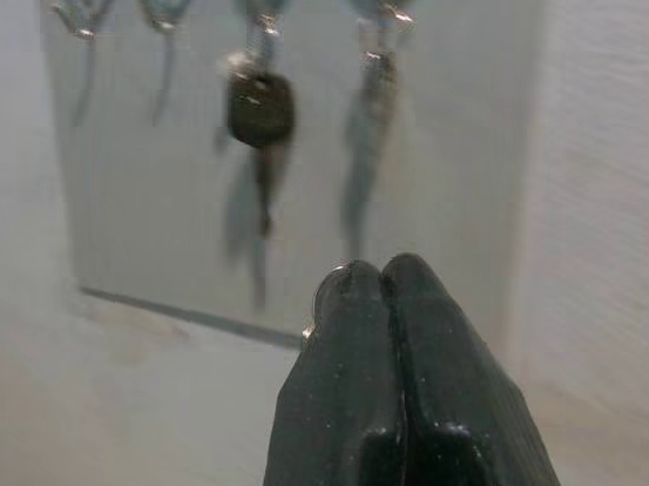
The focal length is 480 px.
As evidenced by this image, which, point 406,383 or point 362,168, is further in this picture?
point 362,168

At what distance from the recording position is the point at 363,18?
0.717 ft

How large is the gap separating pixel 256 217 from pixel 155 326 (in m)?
0.127

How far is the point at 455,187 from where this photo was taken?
0.219 metres

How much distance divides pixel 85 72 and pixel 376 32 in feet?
0.648

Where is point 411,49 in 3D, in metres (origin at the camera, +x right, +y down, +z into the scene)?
(0.039, -0.087, 0.213)

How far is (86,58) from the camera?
0.303m

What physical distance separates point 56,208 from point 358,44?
259mm

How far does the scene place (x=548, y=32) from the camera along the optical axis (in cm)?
19.1

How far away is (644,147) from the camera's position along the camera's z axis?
7.34 inches

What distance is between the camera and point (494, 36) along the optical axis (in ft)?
0.651

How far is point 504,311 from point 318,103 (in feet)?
0.451

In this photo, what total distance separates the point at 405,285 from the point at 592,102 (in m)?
0.159

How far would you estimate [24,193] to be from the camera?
0.366 m

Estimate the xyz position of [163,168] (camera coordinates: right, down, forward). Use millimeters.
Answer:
(-100, -46, 295)

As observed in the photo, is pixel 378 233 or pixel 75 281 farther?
pixel 75 281

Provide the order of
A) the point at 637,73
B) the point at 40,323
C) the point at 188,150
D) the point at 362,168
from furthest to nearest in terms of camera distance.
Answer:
the point at 40,323, the point at 188,150, the point at 362,168, the point at 637,73

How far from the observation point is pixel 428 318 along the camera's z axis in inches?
2.79

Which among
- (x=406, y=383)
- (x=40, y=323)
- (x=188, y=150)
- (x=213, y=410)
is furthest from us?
(x=40, y=323)

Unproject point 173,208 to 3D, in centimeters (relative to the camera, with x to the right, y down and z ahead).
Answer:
(-9.5, -2.2, 29.9)

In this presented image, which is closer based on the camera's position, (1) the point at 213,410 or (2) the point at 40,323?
(1) the point at 213,410

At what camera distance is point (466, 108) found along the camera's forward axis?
0.686 ft

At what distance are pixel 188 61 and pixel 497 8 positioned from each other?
0.165 m
